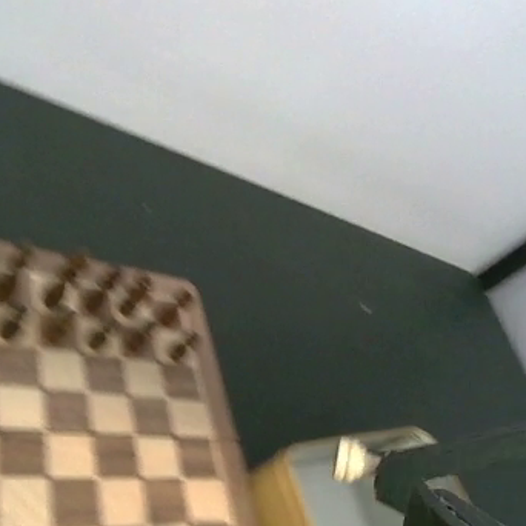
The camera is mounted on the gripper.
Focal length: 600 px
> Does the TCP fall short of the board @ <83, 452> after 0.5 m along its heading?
nope
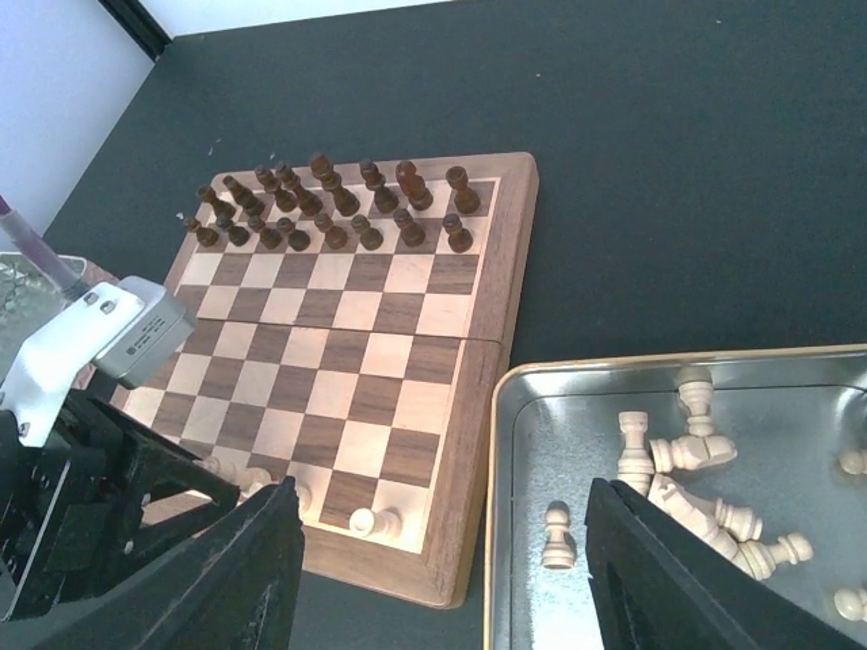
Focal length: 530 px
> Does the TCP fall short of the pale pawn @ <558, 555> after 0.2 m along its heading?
nope
